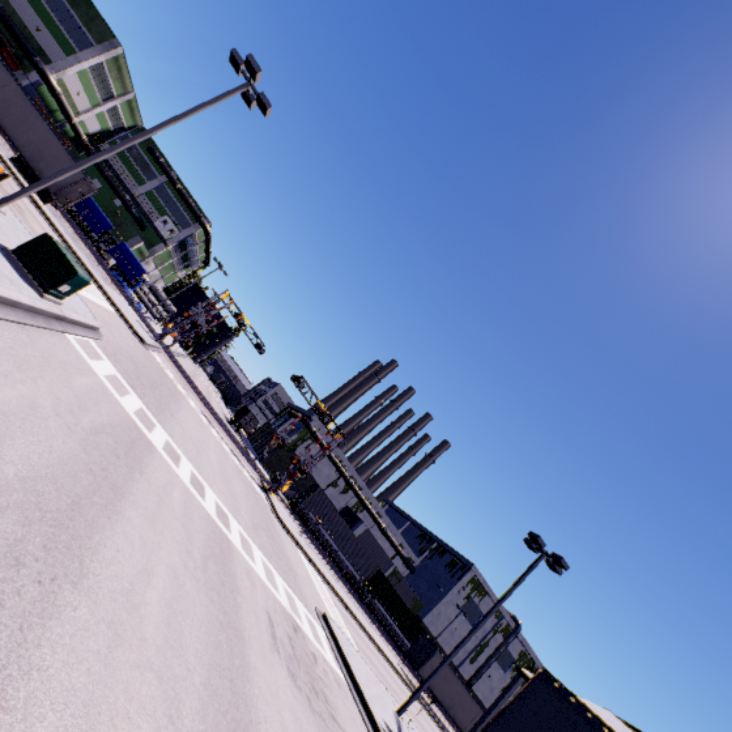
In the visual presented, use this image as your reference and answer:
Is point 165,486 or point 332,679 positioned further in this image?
point 332,679

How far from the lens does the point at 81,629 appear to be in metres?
4.33

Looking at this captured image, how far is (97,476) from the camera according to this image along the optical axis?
7.16m

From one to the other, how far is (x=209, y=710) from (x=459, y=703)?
1750 inches

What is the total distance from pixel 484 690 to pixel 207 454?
67.4 meters

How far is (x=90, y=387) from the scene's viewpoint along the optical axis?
10.3 m

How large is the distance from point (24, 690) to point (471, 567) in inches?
2665

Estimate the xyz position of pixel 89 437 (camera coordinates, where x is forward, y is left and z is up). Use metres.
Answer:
(8.01, 5.46, -1.40)

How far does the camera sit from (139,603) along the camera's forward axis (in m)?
5.71

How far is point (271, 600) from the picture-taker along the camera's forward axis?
1267 centimetres

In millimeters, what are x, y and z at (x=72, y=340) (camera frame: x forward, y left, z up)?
(11671, 8509, 741)

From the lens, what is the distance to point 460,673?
2473 inches

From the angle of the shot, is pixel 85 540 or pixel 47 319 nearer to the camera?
pixel 85 540

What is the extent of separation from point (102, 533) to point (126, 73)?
60.3 m

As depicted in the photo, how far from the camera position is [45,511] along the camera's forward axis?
508cm

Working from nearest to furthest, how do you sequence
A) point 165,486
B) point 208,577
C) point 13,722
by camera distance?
1. point 13,722
2. point 208,577
3. point 165,486

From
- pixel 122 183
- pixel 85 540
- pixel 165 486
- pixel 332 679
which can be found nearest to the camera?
pixel 85 540

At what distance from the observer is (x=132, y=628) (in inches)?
204

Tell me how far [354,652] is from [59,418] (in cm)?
1746

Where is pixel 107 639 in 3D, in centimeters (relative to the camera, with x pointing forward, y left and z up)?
(461, 289, -304)

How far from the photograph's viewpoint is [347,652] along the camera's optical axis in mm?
17102

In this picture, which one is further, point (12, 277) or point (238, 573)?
point (238, 573)

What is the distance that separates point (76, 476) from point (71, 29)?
188 ft
